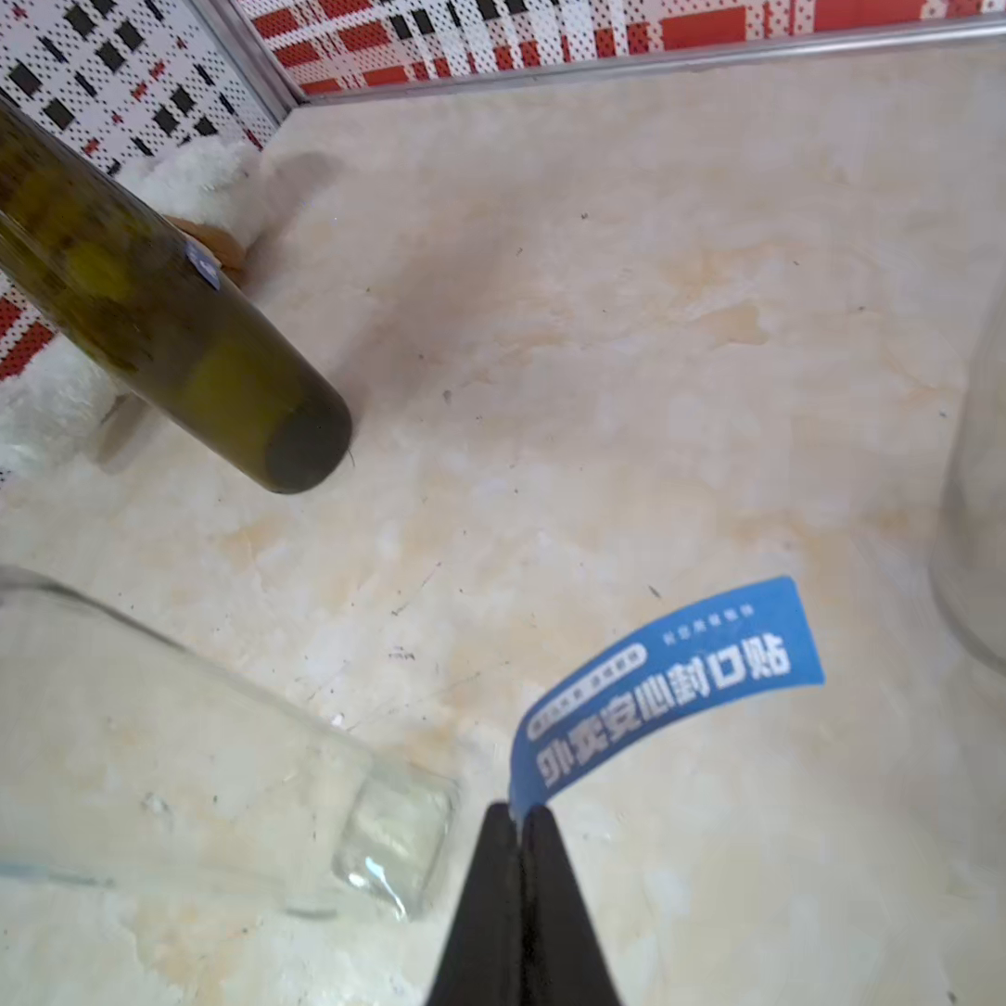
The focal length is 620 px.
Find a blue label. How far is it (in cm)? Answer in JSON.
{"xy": [725, 649], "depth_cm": 9.7}
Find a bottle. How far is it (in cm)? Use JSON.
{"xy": [132, 289], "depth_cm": 29.2}
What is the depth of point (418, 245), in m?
0.49
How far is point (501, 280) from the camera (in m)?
0.42
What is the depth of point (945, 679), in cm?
22.2
